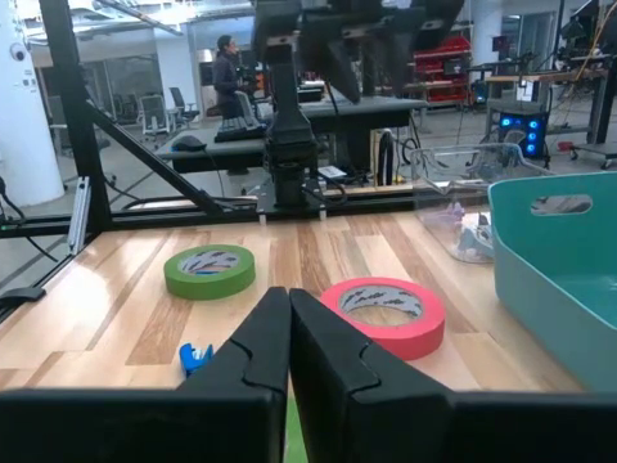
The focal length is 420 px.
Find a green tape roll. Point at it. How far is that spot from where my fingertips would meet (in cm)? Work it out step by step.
Where the fingertips would meet: at (289, 304), depth ~ 10.9 cm
Green tape roll: at (210, 272), depth ~ 52.5 cm
Forward = object depth - fingertip depth = 52.5 - 10.9 = 41.6 cm
Right of the fingertips ~ -6.0 cm
Down from the fingertips ~ 3.1 cm
Distance = sqrt(forward**2 + right**2 + down**2) = sqrt(41.6**2 + (-6.0)**2 + 3.1**2) = 42.1 cm
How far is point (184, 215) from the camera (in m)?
0.777
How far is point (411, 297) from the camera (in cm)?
42.4
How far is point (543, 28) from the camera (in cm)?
419.3
